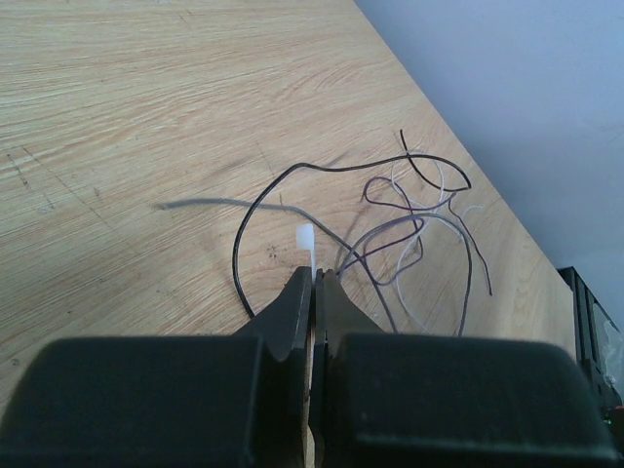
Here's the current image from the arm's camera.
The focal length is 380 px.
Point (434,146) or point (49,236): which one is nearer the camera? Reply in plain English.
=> That's point (49,236).
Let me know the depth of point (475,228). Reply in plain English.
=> Estimated at 46.2 centimetres.
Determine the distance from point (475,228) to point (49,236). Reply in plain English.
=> Close to 43.2 centimetres.
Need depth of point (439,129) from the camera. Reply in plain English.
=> I'd say 54.6 centimetres.
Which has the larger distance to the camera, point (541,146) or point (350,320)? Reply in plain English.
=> I'd go with point (541,146).
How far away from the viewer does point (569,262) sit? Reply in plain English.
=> That's 64.1 centimetres.
